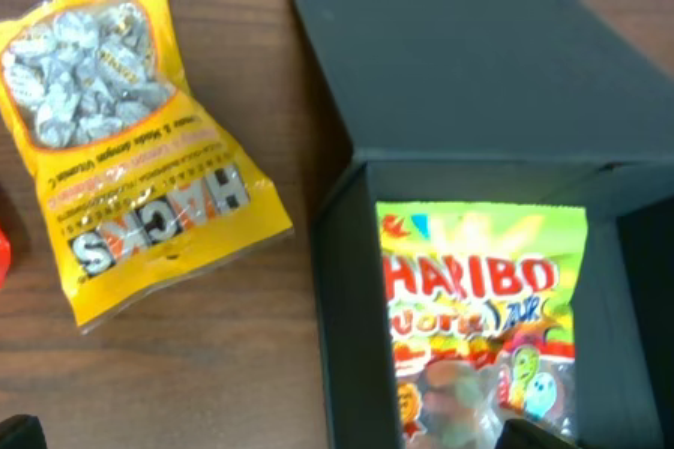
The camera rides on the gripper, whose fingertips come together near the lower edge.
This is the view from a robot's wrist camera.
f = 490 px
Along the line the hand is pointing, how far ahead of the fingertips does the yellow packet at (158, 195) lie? 16 centimetres
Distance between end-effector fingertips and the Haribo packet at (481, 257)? 20 centimetres
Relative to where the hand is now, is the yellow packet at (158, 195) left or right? left
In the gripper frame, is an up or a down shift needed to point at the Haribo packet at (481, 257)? down
